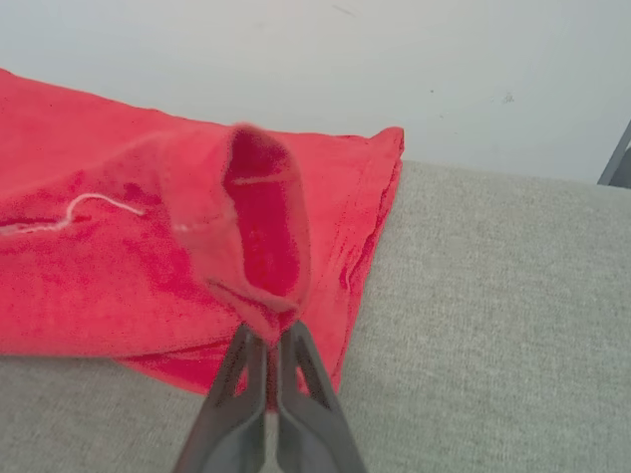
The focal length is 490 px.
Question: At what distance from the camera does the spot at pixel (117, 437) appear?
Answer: approx. 17.3 cm

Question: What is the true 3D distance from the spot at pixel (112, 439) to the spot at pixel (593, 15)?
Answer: approx. 43.3 cm

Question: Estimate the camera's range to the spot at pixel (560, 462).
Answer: approx. 17.8 cm

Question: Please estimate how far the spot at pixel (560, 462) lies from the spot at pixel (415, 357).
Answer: approx. 6.0 cm

